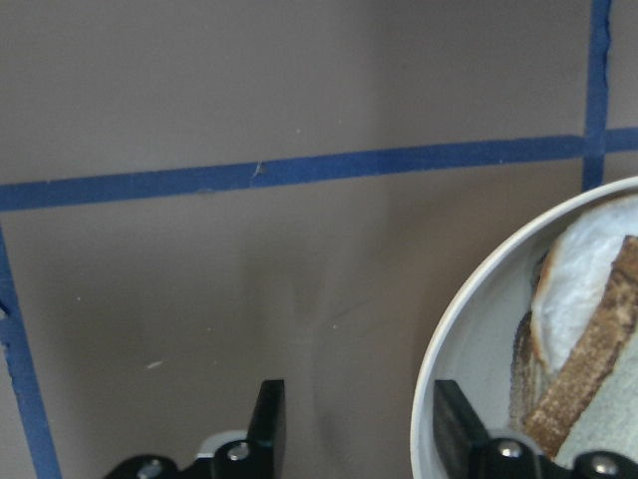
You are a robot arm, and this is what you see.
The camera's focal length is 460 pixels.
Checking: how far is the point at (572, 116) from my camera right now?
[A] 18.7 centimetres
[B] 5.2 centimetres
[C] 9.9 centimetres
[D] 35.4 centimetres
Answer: [A]
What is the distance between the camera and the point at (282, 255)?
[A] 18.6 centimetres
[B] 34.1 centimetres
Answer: [A]
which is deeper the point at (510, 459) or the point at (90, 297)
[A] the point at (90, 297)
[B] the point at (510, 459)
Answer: [A]
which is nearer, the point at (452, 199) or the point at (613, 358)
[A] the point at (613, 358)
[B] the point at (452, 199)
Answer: [A]
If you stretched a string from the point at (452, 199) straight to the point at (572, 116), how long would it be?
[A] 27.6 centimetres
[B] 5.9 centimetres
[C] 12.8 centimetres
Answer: [B]
